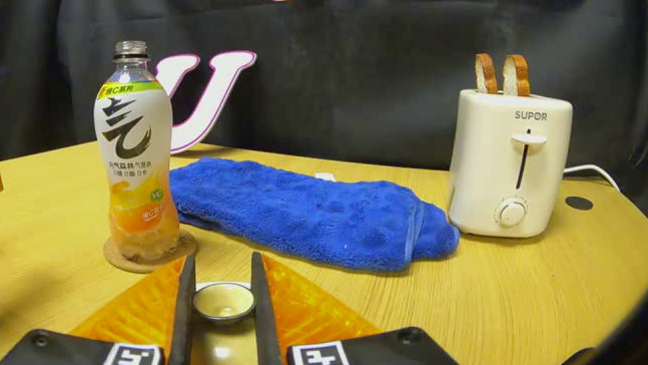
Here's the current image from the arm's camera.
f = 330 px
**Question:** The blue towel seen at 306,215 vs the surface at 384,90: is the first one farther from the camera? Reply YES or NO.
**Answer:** NO.

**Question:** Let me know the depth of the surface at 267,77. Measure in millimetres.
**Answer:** ~644 millimetres.

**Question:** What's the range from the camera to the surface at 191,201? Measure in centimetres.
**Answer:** ~35.0 centimetres.

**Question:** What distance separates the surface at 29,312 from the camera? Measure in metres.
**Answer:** ~0.155 metres.

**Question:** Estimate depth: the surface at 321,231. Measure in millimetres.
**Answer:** ~327 millimetres.

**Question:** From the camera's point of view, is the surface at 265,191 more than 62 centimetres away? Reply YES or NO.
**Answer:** NO.

